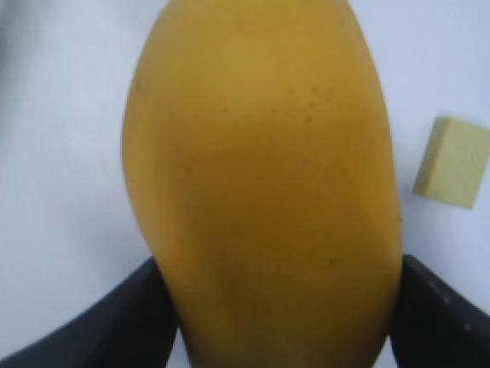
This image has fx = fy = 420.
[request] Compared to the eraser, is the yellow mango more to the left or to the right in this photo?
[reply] left
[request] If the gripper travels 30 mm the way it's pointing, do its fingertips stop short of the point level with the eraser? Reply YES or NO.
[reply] YES
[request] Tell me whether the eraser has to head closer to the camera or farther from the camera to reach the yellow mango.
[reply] closer
